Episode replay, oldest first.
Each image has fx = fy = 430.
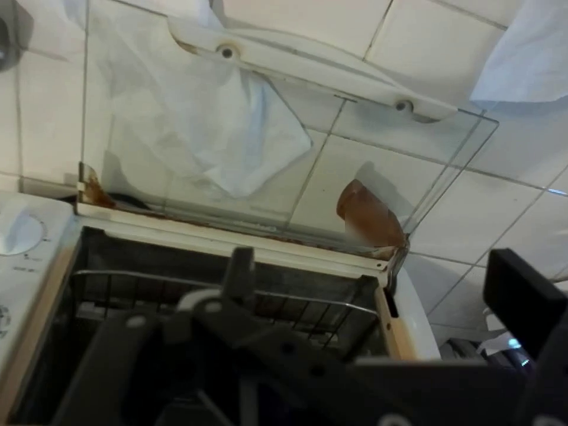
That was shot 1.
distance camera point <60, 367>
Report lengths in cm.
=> 34.5 cm.
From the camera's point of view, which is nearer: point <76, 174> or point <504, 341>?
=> Point <76, 174>.
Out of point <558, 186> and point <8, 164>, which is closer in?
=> Point <8, 164>.
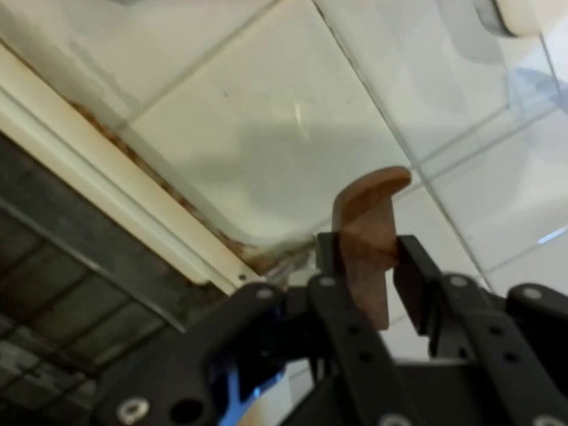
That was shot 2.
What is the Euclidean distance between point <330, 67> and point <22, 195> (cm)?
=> 15.1 cm.
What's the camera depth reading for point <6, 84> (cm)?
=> 16.4 cm.
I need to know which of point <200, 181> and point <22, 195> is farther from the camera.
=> Point <200, 181>.
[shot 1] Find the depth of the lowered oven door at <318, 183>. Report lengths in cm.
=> 37.7 cm.
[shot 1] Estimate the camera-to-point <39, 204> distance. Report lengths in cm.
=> 33.4 cm.
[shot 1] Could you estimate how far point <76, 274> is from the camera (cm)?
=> 32.7 cm.
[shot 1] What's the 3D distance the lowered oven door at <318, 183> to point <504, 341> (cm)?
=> 36.0 cm.
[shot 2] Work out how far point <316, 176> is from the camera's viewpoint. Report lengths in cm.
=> 23.5 cm.
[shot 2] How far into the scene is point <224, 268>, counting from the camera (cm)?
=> 22.4 cm.
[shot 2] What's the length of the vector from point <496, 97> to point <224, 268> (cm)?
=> 16.5 cm.
